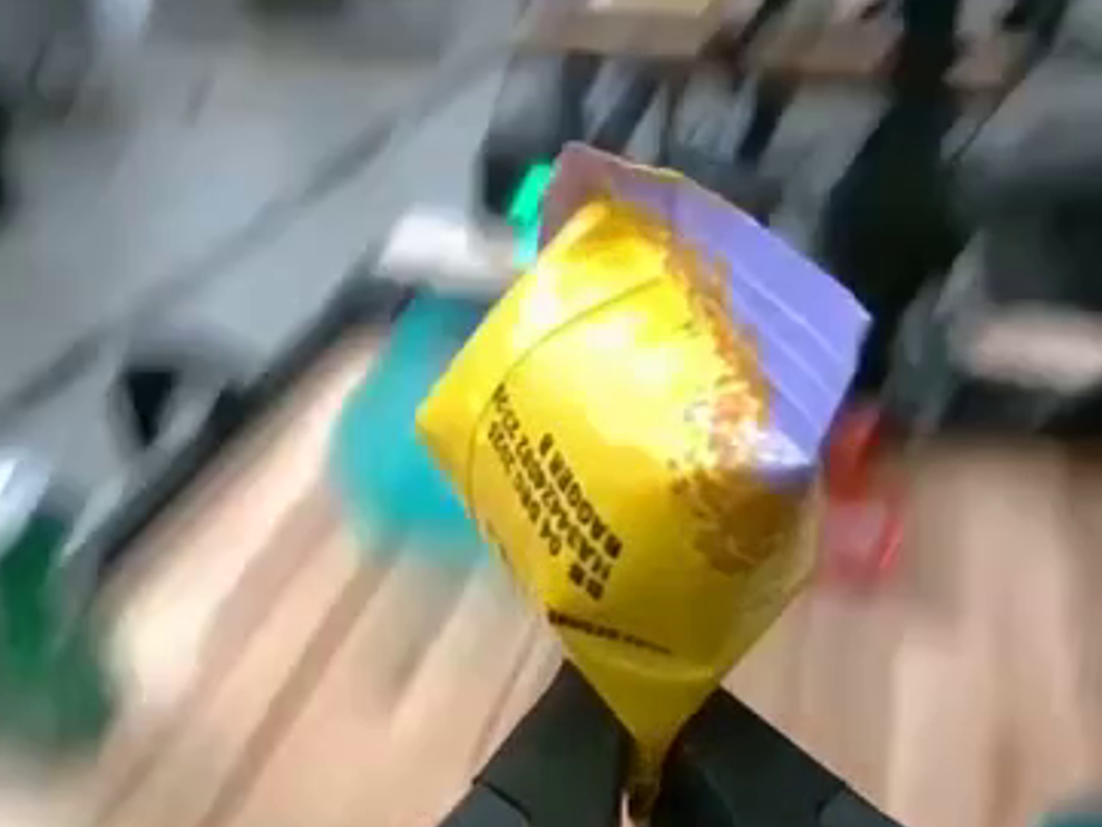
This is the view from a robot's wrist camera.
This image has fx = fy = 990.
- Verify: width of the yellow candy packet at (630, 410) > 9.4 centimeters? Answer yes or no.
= no
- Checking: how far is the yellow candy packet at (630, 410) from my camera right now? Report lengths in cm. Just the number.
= 8.5
